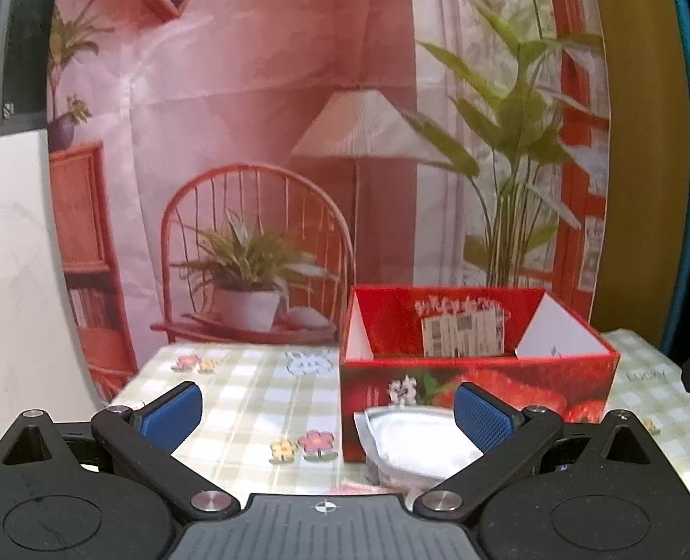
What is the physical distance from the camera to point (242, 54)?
617 millimetres

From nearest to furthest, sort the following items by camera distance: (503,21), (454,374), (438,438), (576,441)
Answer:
1. (576,441)
2. (438,438)
3. (454,374)
4. (503,21)

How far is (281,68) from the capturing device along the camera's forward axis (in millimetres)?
622

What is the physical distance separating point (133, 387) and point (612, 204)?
92.8 centimetres

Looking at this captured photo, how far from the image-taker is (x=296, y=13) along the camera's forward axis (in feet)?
1.92

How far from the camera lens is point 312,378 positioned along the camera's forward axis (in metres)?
0.56

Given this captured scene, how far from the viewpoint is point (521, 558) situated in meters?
0.04

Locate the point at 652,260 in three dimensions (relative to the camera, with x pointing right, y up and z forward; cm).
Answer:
(68.4, 4.9, 66.6)

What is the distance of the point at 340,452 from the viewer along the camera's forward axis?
408mm

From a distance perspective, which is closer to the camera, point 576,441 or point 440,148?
point 576,441

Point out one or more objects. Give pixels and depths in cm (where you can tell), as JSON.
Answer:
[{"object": "red strawberry box", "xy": [481, 374]}, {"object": "soft white pouch", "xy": [413, 437], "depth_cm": 30.9}, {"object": "checked tablecloth", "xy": [250, 385], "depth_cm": 53.8}]

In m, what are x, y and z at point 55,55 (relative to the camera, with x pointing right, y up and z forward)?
(-0.685, 0.554, 0.624)

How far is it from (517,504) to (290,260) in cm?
69.5

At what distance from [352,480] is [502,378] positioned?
183mm

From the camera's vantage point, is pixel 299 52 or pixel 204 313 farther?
pixel 204 313

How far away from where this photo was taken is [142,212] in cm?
73.1

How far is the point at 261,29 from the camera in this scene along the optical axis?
0.60 metres

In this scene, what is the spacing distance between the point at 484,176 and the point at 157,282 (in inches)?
27.29
